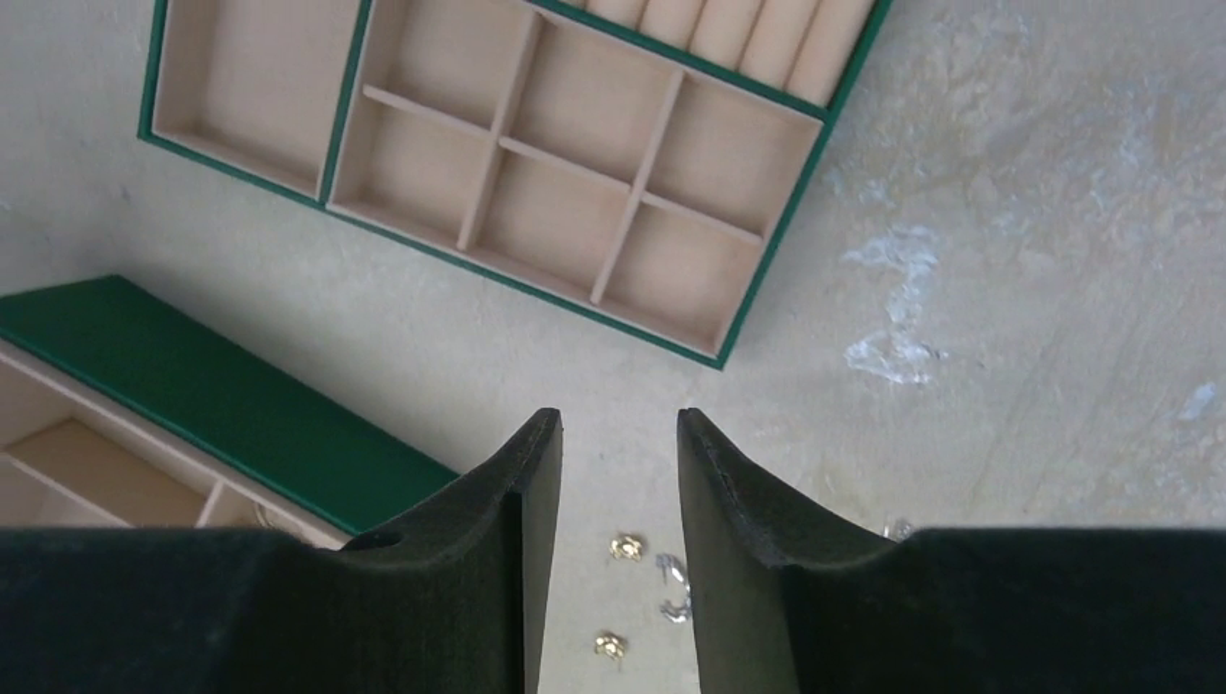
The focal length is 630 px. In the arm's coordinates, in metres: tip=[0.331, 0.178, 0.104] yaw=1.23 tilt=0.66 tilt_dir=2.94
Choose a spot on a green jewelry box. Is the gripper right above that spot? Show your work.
Green jewelry box: at (573, 145)
Spot straight below the gripper: (647, 338)
Gap right in the image ≈ -0.026 m
Gap up in the image ≈ 0.069 m
Image right, in the arm's axes = (cos(yaw), sin(yaw)) = (cos(1.23), sin(1.23)) = (0.334, 0.942)
Image up, in the arm's axes = (-sin(yaw), cos(yaw)) = (-0.942, 0.334)
Move = gap right × image right + gap up × image up = -0.026 × (0.334, 0.942) + 0.069 × (-0.942, 0.334) = (-0.074, -0.001) m
New position = tip + move = (0.331, 0.178) + (-0.074, -0.001) = (0.257, 0.177) m
Distance to move = √((-0.074)² + (-0.001)²) = 0.074 m
Lined up (within 0.02 m)? 0.074 ≥ 0.02, so no
